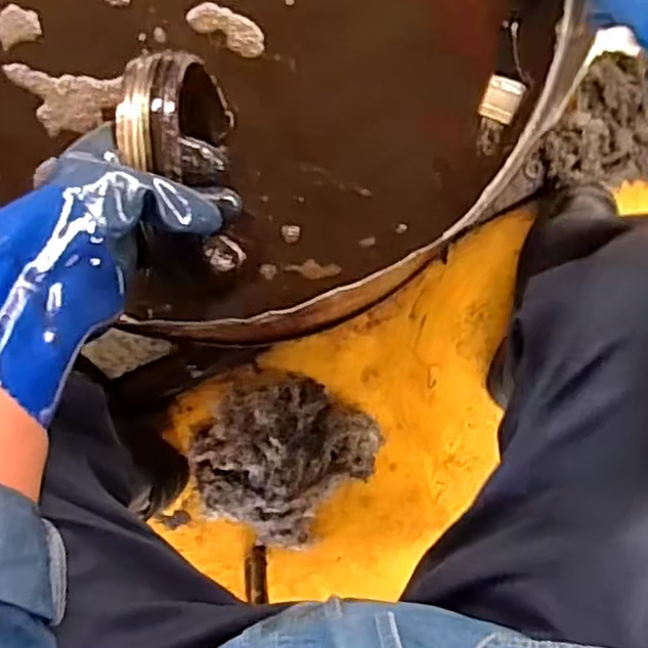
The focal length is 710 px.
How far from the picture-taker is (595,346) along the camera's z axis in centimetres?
41.0

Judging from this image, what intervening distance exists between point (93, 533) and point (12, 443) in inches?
4.13

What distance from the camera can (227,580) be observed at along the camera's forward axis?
82.4 centimetres

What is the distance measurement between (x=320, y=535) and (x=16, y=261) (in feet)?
1.865

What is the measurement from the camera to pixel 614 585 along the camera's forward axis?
389mm

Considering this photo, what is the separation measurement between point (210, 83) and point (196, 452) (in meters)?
0.443

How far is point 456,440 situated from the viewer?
83.7cm

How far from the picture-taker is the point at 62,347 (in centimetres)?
40.1

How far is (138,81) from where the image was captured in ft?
1.504

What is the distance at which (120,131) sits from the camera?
448 mm

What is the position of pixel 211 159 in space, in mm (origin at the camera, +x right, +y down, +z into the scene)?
(-73, -100, 477)

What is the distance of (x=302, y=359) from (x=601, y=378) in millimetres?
478

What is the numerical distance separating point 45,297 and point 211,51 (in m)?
0.265

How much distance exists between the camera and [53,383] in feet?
1.304

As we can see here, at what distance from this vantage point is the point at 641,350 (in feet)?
1.294

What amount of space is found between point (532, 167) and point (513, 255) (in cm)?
9.6

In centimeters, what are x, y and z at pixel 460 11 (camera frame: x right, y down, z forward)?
(10.0, -22.3, 56.9)

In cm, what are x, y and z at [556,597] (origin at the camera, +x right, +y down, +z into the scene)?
(13.7, 16.4, 40.3)
